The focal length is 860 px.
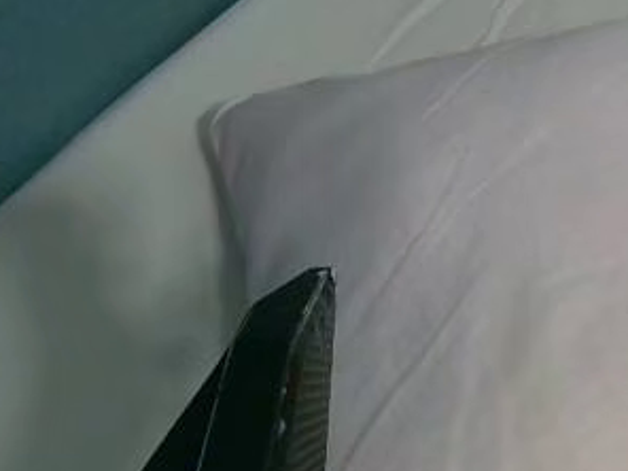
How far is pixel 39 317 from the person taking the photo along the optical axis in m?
0.440

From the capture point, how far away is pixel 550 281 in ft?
0.936

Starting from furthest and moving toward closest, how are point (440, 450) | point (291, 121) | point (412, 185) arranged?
1. point (291, 121)
2. point (412, 185)
3. point (440, 450)

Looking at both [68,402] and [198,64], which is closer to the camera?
[68,402]

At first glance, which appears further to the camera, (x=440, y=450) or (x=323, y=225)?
(x=323, y=225)

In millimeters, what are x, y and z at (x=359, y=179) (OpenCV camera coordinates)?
(19, -22, 339)

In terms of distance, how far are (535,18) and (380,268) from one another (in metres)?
0.299

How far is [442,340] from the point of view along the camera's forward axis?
11.15 inches

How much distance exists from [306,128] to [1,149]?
0.169m

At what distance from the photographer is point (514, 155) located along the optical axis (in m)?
0.321

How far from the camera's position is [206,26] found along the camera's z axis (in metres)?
0.534

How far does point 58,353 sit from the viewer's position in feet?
1.409

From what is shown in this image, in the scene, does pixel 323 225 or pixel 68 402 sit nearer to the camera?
pixel 323 225

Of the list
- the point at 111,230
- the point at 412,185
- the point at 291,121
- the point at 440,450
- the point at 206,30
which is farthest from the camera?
the point at 206,30

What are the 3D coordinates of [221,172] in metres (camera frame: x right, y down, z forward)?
(-0.045, -0.032, 0.435)

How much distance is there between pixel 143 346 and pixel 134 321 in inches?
0.57

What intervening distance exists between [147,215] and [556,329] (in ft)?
0.841

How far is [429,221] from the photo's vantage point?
1.024 ft

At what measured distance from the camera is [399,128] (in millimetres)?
348

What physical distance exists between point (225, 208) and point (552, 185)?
0.205 m

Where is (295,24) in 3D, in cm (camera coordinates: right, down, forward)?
(-1.1, -13.3, 53.7)

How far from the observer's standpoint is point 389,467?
266 millimetres

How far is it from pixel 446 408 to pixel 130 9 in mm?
297
